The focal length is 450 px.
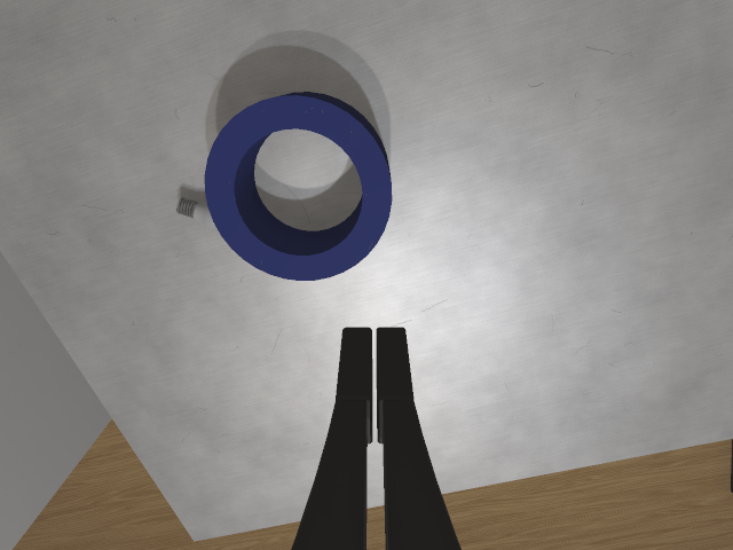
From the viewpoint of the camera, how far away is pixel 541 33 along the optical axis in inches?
10.77

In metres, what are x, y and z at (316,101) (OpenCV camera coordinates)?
(-0.027, -0.094, 0.247)

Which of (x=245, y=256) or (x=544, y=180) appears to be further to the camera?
(x=544, y=180)

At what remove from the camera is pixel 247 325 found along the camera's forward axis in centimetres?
36.2

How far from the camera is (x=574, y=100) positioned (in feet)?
0.946

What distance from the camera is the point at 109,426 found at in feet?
4.387

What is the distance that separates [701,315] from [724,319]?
18 millimetres

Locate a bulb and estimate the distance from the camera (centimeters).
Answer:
[196,212], 30.7 centimeters

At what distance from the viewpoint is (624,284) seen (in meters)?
0.340

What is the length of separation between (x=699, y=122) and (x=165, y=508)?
5.565 ft

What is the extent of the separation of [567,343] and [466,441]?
126 millimetres

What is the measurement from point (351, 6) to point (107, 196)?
8.24 inches

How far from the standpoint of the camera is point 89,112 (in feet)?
0.977

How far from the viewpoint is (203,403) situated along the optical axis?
39.5 cm

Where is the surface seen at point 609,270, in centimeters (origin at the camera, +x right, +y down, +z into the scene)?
(18.0, -0.3, 33.6)

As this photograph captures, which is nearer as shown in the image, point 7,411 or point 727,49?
point 727,49

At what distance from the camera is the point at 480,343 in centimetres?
36.4

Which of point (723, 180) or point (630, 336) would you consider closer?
point (723, 180)
